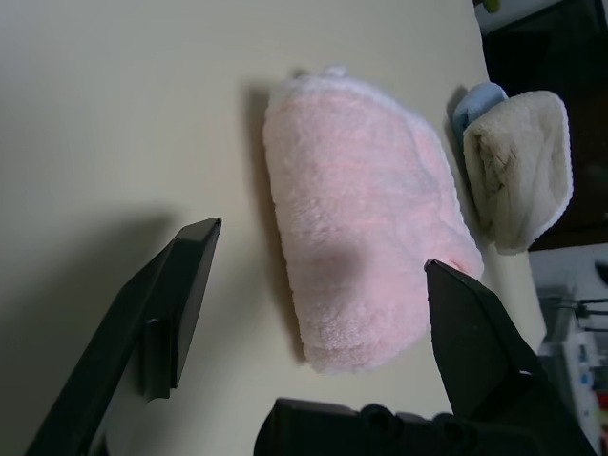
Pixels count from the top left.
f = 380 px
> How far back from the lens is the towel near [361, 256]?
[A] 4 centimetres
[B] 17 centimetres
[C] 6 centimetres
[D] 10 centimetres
[B]
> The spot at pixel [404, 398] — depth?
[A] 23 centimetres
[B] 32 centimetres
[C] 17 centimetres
[A]
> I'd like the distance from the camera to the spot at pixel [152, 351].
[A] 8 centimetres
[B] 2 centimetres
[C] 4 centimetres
[A]
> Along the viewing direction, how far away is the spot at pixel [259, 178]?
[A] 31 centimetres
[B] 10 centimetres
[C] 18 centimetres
[C]
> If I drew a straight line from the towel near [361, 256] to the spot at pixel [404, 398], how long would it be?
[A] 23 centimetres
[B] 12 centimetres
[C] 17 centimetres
[B]
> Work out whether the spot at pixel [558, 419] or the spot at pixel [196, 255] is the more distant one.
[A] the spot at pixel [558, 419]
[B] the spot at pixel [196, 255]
[B]
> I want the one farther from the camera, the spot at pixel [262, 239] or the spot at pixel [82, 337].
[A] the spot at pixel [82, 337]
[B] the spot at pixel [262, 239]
[B]
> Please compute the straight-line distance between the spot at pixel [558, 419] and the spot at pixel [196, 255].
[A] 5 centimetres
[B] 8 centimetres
[B]
